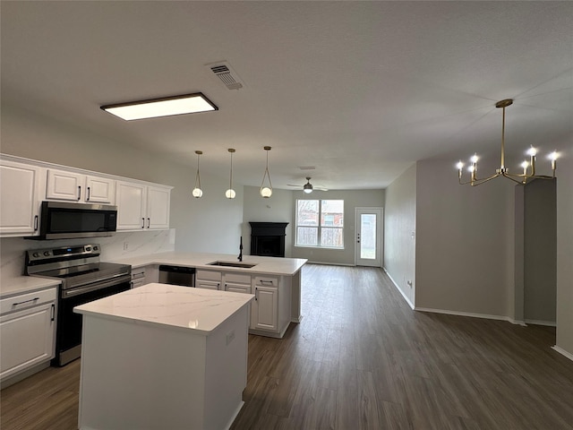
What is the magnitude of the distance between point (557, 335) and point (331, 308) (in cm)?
281

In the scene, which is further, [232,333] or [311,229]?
[311,229]

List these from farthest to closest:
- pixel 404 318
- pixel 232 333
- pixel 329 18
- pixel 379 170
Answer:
pixel 379 170
pixel 404 318
pixel 232 333
pixel 329 18

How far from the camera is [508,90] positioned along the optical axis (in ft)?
6.45

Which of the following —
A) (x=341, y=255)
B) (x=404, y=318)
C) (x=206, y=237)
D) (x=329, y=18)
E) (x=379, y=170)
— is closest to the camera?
(x=329, y=18)

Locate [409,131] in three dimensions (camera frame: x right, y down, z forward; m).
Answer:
(1.44, -0.98, 2.90)

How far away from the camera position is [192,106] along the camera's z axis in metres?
2.32

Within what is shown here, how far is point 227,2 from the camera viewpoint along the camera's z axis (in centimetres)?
121

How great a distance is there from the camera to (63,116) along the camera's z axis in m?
2.75

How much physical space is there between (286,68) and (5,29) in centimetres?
166

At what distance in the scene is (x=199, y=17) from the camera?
1.32m

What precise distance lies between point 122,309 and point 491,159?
516 cm

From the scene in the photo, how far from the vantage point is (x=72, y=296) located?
8.19 feet

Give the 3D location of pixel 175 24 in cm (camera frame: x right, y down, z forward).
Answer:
(-61, -105, 137)

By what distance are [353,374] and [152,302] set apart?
77.4 inches

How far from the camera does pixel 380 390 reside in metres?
2.21

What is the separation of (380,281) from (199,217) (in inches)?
185

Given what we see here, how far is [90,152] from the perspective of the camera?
130 inches

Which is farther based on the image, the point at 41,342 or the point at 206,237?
the point at 206,237

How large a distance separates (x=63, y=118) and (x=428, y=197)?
523 cm

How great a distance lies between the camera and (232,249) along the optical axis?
751 cm

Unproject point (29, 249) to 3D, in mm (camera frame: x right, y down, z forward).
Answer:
(-2695, 361, 2600)
